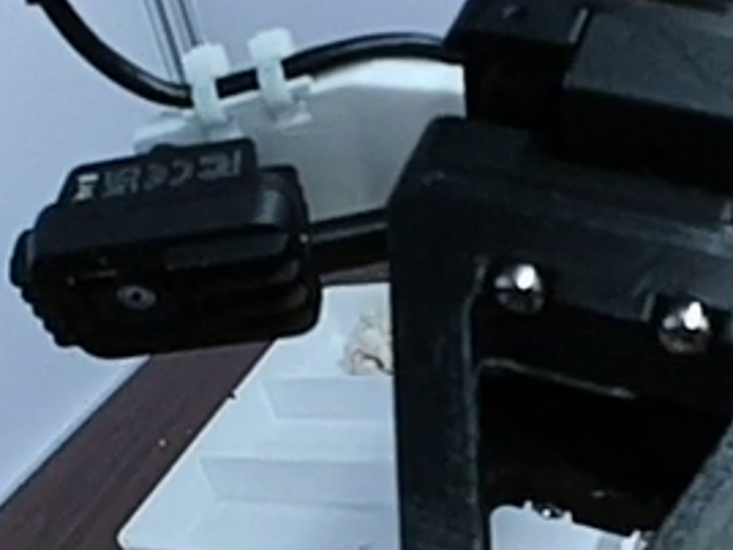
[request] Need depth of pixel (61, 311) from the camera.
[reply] 6.5 inches
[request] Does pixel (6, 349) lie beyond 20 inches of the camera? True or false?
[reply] True
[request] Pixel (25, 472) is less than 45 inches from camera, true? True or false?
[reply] True
